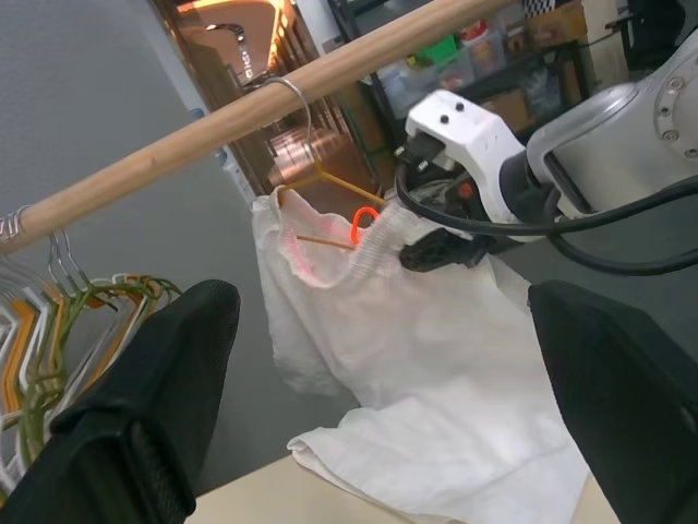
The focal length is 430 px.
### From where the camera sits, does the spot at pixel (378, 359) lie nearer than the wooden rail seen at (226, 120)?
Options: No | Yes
No

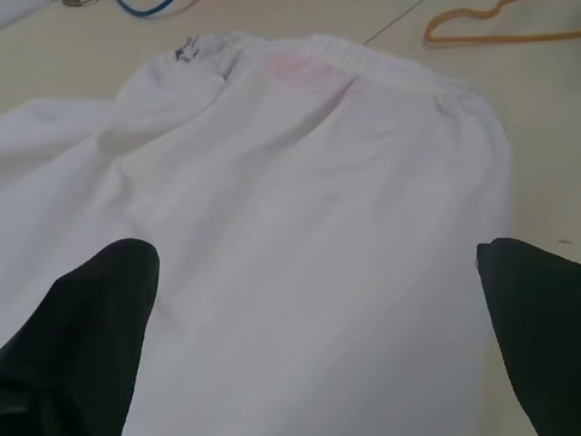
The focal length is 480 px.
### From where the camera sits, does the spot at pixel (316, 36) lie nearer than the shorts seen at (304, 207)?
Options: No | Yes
No

